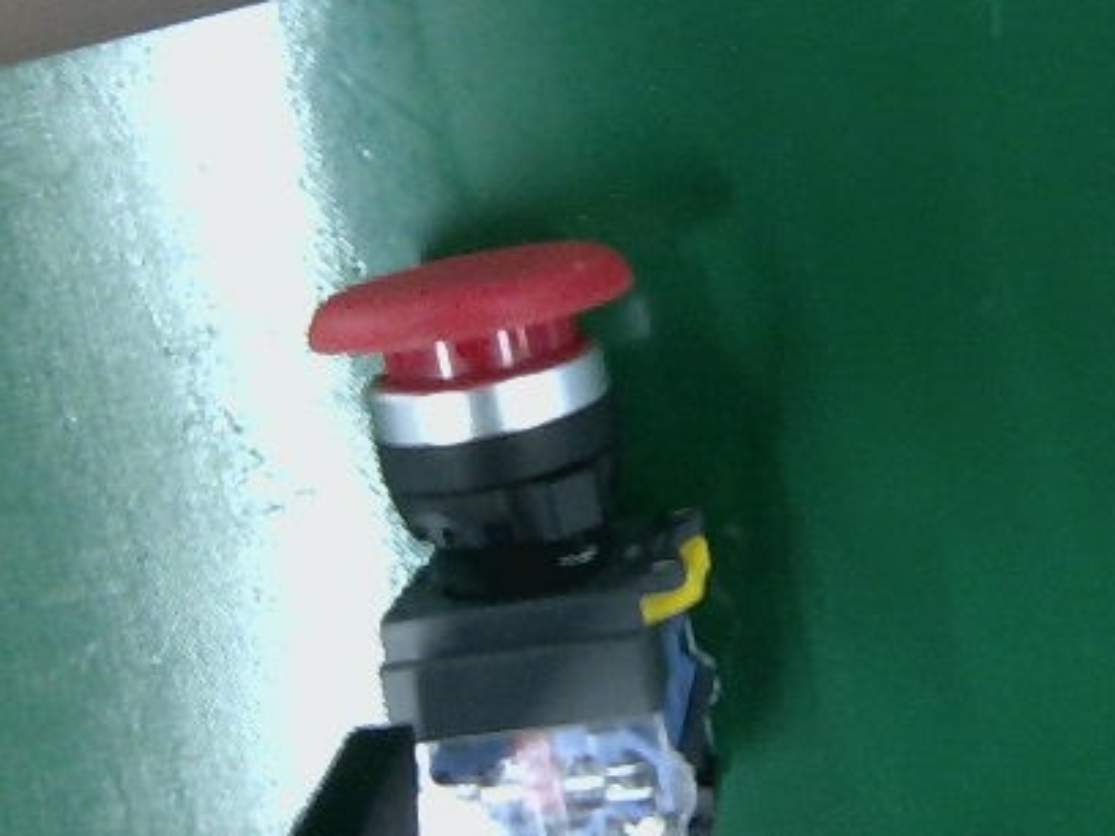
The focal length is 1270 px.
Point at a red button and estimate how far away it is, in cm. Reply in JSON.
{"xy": [463, 321], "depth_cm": 14.5}
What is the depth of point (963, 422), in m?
0.166
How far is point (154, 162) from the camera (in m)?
0.174
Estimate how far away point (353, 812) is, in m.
0.124
